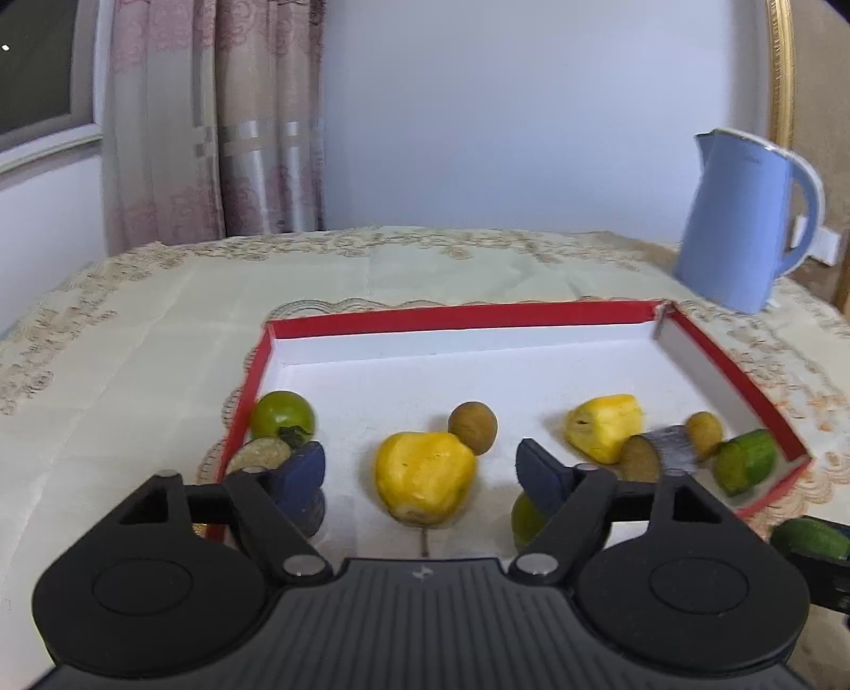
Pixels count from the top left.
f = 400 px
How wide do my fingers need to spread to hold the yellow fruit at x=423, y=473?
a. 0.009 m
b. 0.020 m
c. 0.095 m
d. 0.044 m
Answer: d.
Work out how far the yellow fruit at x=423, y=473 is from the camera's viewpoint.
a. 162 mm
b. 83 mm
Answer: a.
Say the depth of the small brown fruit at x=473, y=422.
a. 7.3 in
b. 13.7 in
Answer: a.
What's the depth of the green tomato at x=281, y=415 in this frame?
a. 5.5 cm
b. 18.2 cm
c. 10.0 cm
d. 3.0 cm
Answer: b.
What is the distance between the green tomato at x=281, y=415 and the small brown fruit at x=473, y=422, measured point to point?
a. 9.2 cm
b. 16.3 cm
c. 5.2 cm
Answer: a.
